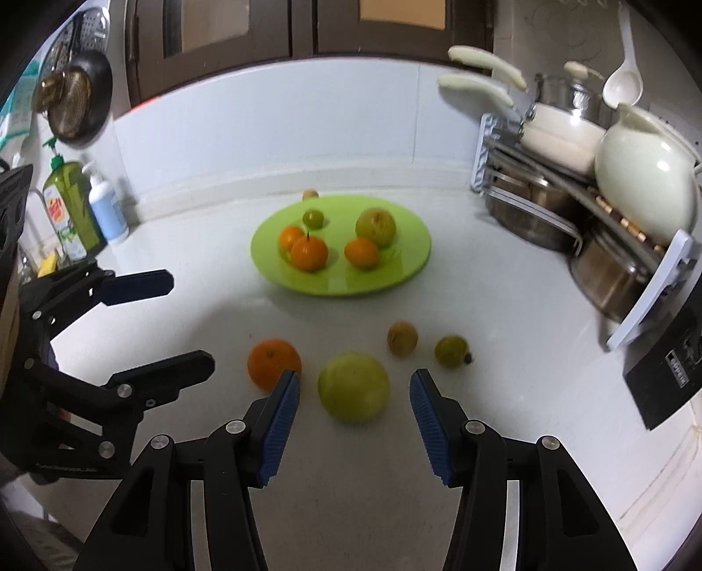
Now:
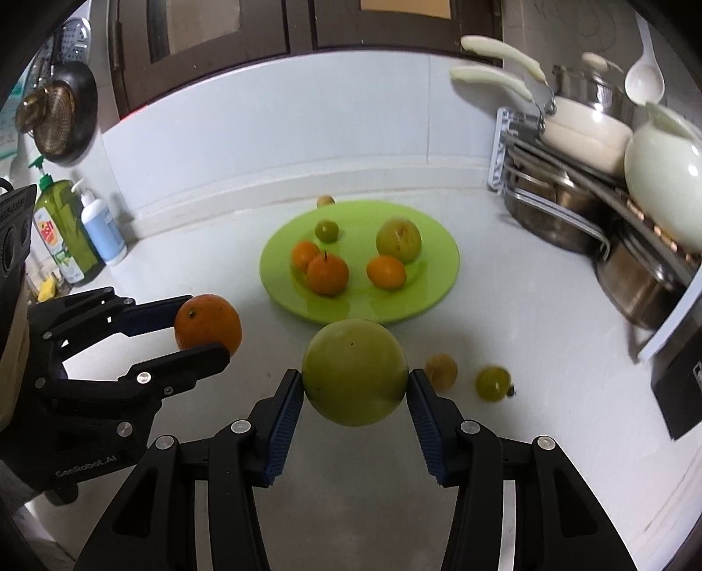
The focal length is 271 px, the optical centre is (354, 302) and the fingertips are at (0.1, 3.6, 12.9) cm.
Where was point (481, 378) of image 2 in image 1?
[440, 345]
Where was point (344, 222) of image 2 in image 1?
[329, 211]
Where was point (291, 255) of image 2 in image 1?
[279, 237]
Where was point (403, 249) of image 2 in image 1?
[378, 233]
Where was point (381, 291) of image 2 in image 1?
[357, 269]
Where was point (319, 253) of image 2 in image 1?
[302, 235]
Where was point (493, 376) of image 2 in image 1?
[452, 343]
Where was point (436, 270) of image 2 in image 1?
[408, 253]
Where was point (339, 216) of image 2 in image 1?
[325, 206]
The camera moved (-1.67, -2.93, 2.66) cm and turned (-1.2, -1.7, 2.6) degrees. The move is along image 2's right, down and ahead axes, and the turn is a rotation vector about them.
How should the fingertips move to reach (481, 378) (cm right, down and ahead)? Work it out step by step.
Match in image 1: (440, 345)
Lens distortion: too large to triangulate
Depth ≈ 17.9 cm
Right of the camera ≈ 9.3 cm
Down from the camera ≈ 5.6 cm
From the fingertips = (right, down, depth) - fingertips = (9.3, 5.6, 17.9) - (0.1, 3.6, 12.9) = (9.2, 2.0, 5.0) cm
If I closed now, would that point be between the fingertips? no
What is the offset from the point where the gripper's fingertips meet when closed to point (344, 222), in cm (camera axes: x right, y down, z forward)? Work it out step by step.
Match in image 1: (329, 211)
Lens distortion: too large to triangulate
Depth ≈ 34.8 cm
Right of the camera ≈ -1.4 cm
Down from the camera ≈ -10.5 cm
From the fingertips = (right, down, depth) - fingertips = (-1.4, -10.5, 34.8) - (0.1, 3.6, 12.9) = (-1.5, -14.1, 21.9) cm
If I closed now, would that point be between the fingertips? no
